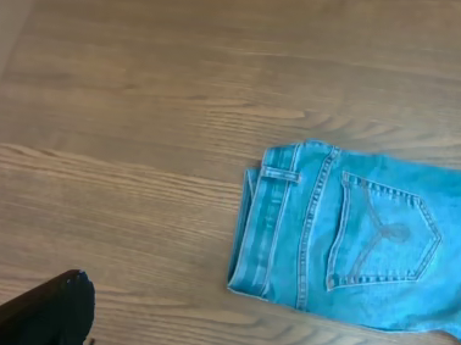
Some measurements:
If the back pocket slid sideways at a constant speed, which way, left or right, would get it out of the photo sooner?
a) left
b) right
b
From the camera's perspective, should a hand pushing the back pocket sideways toward the gripper start on its left or right side?
a) right
b) left
a
